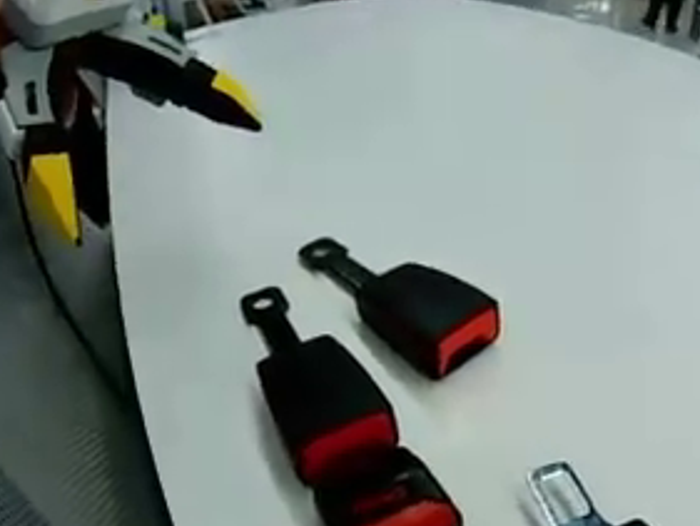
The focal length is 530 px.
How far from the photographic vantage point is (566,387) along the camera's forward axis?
0.27 metres

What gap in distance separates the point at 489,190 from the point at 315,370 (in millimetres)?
289

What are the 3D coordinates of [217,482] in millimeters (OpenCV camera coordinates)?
(-68, 105, 241)

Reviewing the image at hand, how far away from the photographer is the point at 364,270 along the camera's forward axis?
14.47 inches

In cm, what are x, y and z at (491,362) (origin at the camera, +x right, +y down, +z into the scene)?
(8.2, 5.6, 29.2)

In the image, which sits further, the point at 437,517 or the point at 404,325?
the point at 404,325

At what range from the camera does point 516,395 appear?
270 mm

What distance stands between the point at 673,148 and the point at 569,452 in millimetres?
485

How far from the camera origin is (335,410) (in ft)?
0.76

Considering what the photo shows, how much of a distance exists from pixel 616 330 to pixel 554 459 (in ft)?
0.39

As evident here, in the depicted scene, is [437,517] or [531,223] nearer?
[437,517]

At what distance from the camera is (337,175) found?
52.5cm

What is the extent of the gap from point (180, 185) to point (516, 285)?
0.38 m

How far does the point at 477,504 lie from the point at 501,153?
412mm

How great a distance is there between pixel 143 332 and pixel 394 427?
0.20 metres

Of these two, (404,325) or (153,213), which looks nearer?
(404,325)

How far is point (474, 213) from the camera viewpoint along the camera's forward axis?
0.44 metres

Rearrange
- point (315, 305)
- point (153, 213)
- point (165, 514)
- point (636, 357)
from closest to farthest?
point (165, 514) → point (636, 357) → point (315, 305) → point (153, 213)

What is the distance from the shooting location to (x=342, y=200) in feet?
1.57

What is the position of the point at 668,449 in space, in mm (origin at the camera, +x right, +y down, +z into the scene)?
(166, 91, 226)

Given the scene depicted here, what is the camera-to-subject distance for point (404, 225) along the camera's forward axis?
435mm

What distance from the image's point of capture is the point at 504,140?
56.5 cm

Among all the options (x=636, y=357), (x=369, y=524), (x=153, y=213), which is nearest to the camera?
(x=369, y=524)
